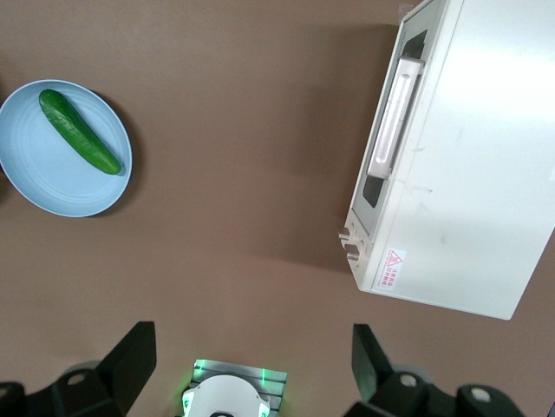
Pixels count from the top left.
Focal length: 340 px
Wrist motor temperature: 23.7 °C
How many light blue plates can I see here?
There is one light blue plate.

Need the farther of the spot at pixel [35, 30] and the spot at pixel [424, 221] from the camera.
The spot at pixel [35, 30]

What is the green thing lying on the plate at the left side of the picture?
A cucumber

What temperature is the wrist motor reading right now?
23.7 °C

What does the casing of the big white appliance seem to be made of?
Painted metal

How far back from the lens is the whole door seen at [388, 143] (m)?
About 0.384 meters

